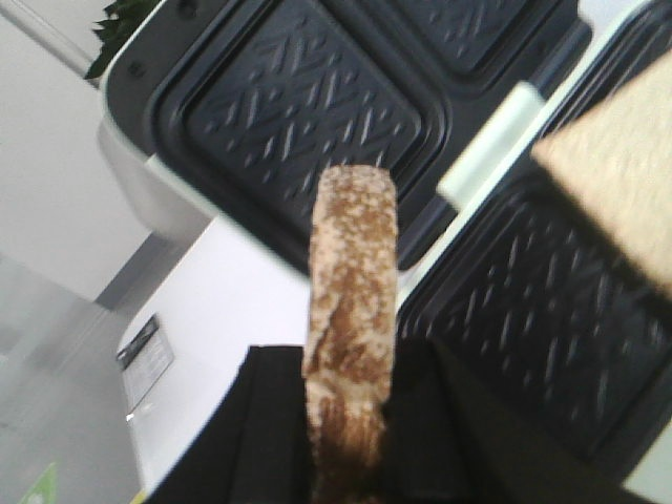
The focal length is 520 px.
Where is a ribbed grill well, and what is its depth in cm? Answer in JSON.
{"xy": [525, 305], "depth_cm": 24.0}
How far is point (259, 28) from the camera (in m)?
0.25
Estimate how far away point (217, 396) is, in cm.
47.3
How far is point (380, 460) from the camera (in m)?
0.10
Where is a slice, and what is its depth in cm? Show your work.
Location: (352, 316)
Edges: (308, 332), (395, 337)
Size in pixels = sqrt((395 - 308)**2 + (337 - 332)**2) = 87 px
Real size ~ 1.6 cm
Depth = focal length * real size / size in pixels = 520 * 1.6 / 87 = 9.6 cm
